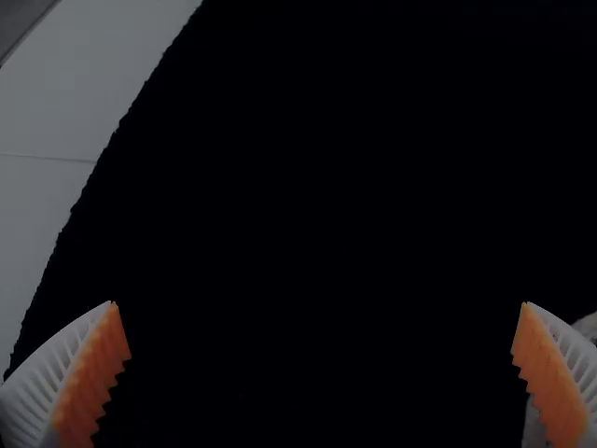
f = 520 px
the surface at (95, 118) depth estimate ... 0.341 meters
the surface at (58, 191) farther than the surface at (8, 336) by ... 0.062 meters
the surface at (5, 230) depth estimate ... 0.282 meters
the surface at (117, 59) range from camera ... 0.384 meters
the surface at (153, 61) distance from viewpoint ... 0.379 meters
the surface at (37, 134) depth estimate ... 0.332 meters
